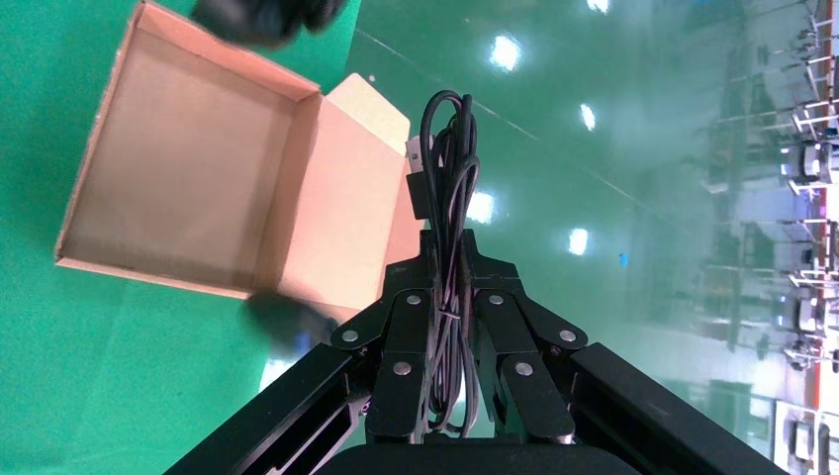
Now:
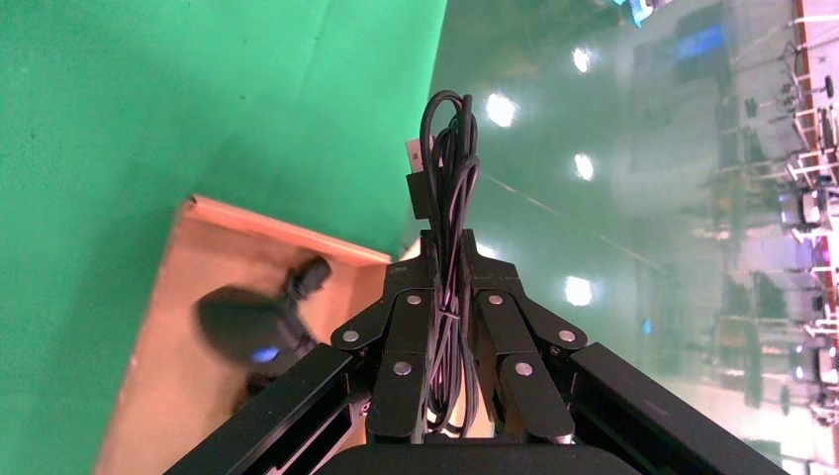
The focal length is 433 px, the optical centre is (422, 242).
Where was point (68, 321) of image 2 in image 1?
[53, 109]
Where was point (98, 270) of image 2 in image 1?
[74, 75]
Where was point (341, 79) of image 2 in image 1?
out of view
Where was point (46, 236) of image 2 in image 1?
[28, 39]
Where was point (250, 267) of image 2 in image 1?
[203, 94]
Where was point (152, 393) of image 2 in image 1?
[124, 177]
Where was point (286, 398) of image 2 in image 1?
on the gripper
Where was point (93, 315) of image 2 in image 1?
[72, 109]
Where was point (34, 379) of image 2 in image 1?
[29, 148]
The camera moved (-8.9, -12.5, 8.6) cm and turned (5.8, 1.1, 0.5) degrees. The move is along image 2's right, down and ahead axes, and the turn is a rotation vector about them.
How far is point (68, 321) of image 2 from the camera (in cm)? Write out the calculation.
Match in image 1: (53, 109)
Lens distortion: small
Without the rotation = (53, 109) rotated by (-5.8, -1.1, -0.5) degrees = (47, 157)
Parallax in y = 157 - 321 = -164 px
Pixels from centre = 157 - 242 = -85 px
Depth = (focal length × move down - pixels from centre × move ahead) / parallax = (433 × (-12.5) - (-85) × 8.6) / (-164) = (-5412.5 - (-731)) / (-164) = -4681.5 / (-164) = 28.5 cm
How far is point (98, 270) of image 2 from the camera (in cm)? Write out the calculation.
Match in image 1: (74, 75)
Lens distortion: small
Without the rotation = (74, 75) rotated by (-5.8, -1.1, -0.5) degrees = (71, 124)
Parallax in y = 124 - 270 = -146 px
Pixels from centre = 124 - 242 = -118 px
Depth = (focal length × move down - pixels from centre × move ahead) / parallax = (433 × (-12.5) - (-118) × 8.6) / (-146) = (-5412.5 - (-1014.8)) / (-146) = -4397.7 / (-146) = 30.1 cm
